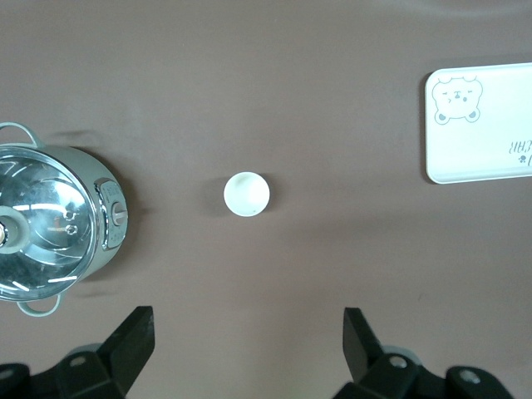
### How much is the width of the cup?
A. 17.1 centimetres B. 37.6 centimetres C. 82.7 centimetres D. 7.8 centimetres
D. 7.8 centimetres

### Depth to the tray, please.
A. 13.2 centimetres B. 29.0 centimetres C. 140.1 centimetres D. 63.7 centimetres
D. 63.7 centimetres

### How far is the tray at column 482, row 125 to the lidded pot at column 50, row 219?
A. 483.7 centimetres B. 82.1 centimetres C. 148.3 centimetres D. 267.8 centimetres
B. 82.1 centimetres

